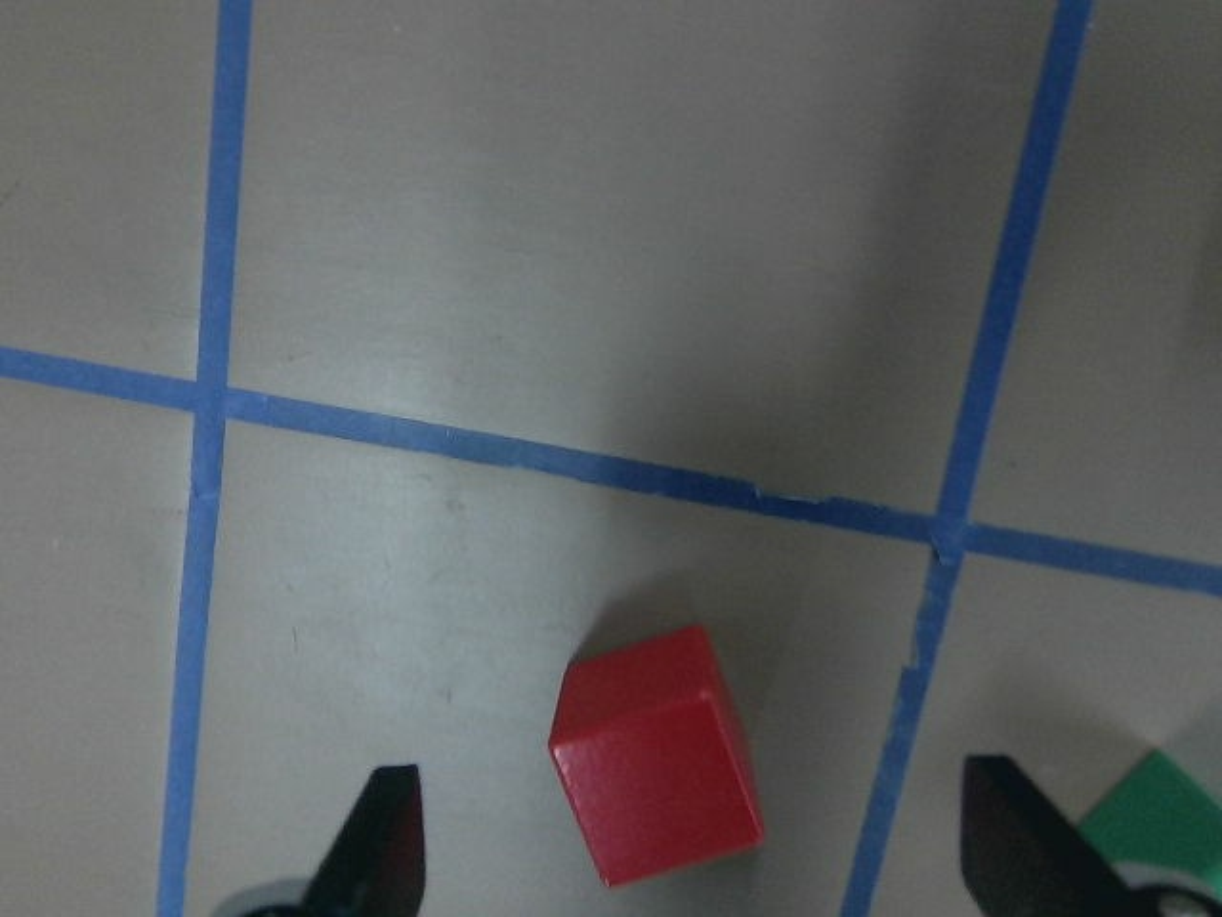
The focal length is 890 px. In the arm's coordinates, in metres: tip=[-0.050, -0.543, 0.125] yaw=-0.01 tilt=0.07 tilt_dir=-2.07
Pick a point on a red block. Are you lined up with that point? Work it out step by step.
Red block: pixel (646, 744)
Where the gripper would land: (670, 575)
Error right in the image ≈ -0.008 m
Error up in the image ≈ -0.032 m
Image right, in the arm's axes = (cos(yaw), sin(yaw)) = (cos(-0.01), sin(-0.01)) = (1.000, -0.010)
Image up, in the arm's axes = (-sin(yaw), cos(yaw)) = (0.010, 1.000)
Move = error right * image right + error up * image up = -0.008 * (1.000, -0.010) + (-0.032) * (0.010, 1.000) = (-0.008, -0.032) m
New position = tip + move = (-0.050, -0.543) + (-0.008, -0.032) = (-0.058, -0.575) m
Distance to move = sqrt((-0.008)^2 + (-0.032)^2) = 0.033 m
Lined up (within 0.02 m)? 0.033 >= 0.02, so no
